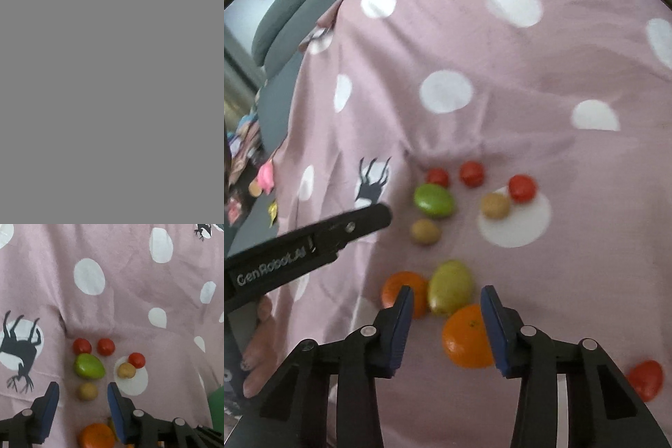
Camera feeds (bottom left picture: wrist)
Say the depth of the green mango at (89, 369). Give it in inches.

Roughly 7.0 inches

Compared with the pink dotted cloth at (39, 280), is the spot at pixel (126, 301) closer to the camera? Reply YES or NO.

NO

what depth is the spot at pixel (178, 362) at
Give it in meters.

Roughly 0.282 meters

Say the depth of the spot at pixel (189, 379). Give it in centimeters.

Roughly 26.2 centimeters

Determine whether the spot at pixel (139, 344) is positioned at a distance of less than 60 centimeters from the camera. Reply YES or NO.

YES

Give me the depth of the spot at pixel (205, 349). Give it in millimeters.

Roughly 420 millimeters

